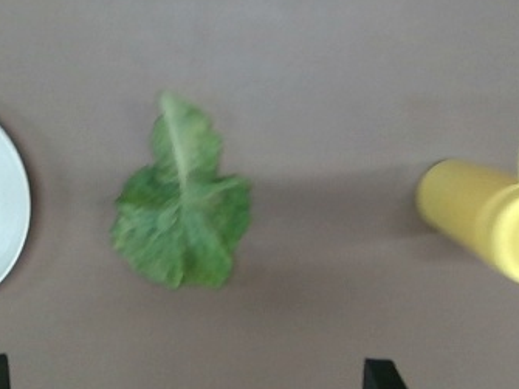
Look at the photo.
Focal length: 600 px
- Before I do anything, I need to know how wide the leaf at pixel (182, 223) is.
- 11.1 cm
